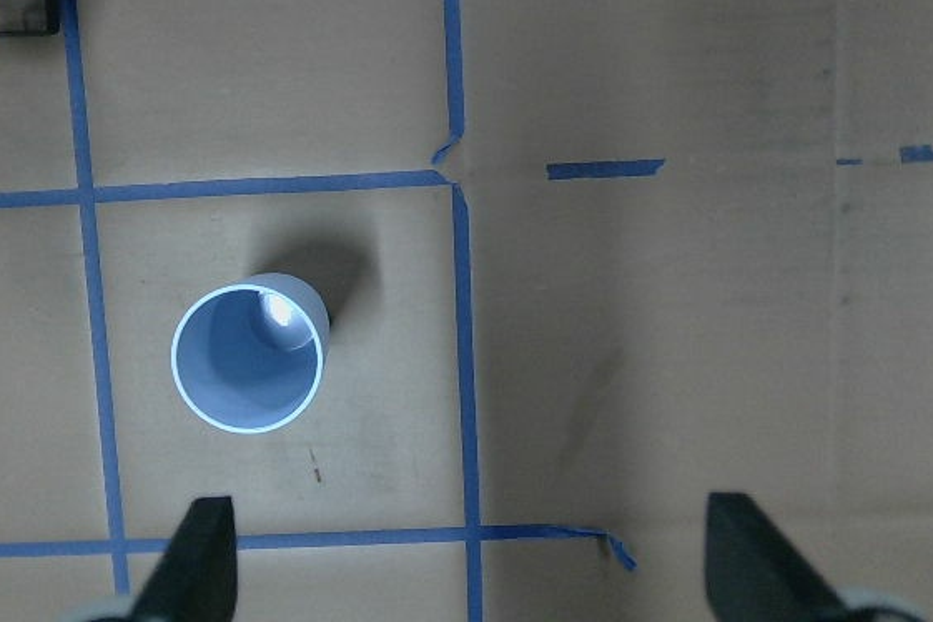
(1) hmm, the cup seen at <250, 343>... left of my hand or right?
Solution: left
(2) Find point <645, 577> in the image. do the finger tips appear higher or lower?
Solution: higher
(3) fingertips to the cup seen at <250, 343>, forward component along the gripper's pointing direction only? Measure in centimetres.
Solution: 33.0
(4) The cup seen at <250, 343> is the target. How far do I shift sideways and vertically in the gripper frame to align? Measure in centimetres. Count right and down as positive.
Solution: [-11.9, 5.3]
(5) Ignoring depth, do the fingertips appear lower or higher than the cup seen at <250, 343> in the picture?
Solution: lower
